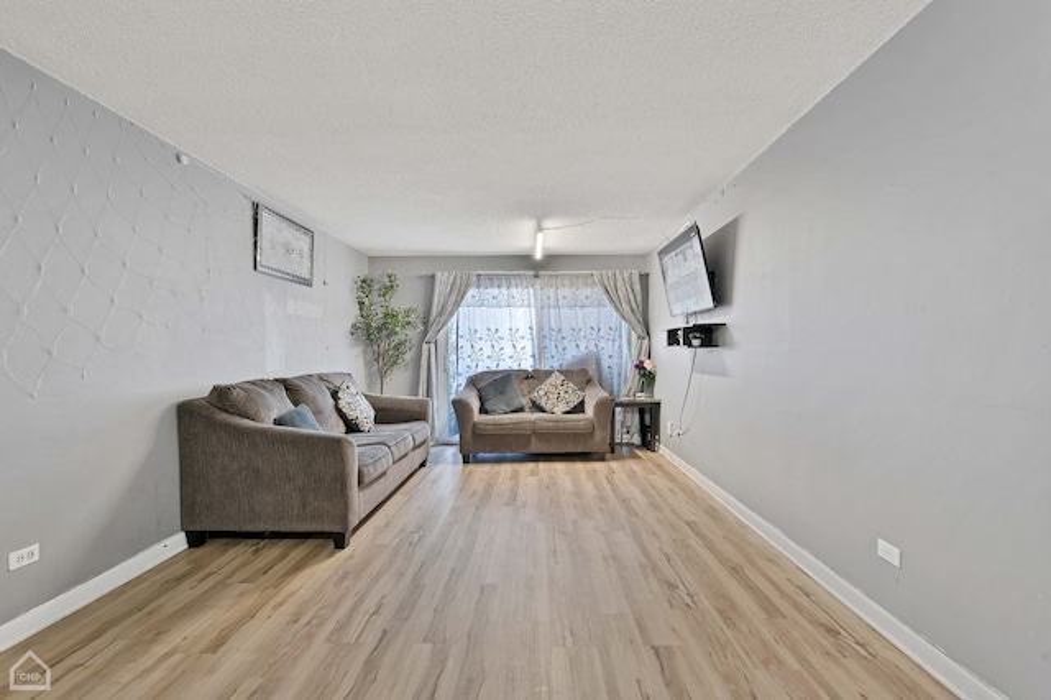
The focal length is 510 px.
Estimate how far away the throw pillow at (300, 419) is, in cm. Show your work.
Edge pixels: (273, 421), (321, 427)
True size ≈ 32.5 cm
Size in the image = sqrt((321 - 273)^2 + (427 - 421)^2) = 48 px
Distance from the camera = focal length * true size / size in the image = 510 * 32.5 / 48 = 345.3 cm
